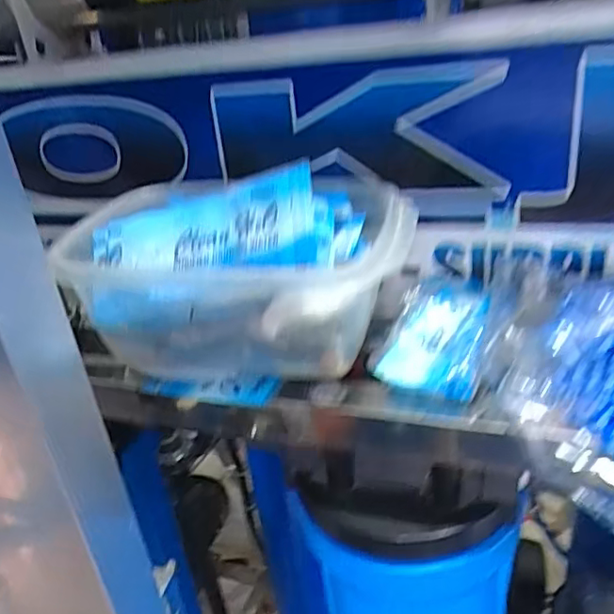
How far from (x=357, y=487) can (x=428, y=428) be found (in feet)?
0.23

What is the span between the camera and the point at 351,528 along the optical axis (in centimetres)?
30.1

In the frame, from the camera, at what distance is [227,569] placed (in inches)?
52.51

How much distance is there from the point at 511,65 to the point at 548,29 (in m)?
0.02

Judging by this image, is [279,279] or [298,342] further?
[298,342]

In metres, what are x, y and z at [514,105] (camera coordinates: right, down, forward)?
(0.110, -0.107, 0.320)

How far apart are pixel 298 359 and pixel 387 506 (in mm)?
91

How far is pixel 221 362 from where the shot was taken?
30.2cm

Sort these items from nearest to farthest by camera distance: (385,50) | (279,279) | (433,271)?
(279,279)
(385,50)
(433,271)

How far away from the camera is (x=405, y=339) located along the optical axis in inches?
11.85

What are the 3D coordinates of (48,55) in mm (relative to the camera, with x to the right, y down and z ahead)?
(-162, -157, 377)

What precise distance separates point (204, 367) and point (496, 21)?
222 mm

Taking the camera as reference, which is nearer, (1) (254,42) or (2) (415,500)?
(2) (415,500)

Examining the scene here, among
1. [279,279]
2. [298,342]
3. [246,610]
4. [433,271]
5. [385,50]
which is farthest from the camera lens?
[246,610]

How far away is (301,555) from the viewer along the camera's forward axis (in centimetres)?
76.4

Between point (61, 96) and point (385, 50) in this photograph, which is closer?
point (385, 50)

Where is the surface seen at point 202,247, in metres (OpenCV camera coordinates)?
(-0.049, -0.028, 0.283)

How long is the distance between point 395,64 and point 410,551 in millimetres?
245

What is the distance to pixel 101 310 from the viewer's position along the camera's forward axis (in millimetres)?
297

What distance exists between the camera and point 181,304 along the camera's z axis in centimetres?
27.9

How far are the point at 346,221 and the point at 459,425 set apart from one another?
0.395 feet

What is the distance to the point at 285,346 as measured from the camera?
289 millimetres

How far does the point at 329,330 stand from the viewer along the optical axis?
0.908ft
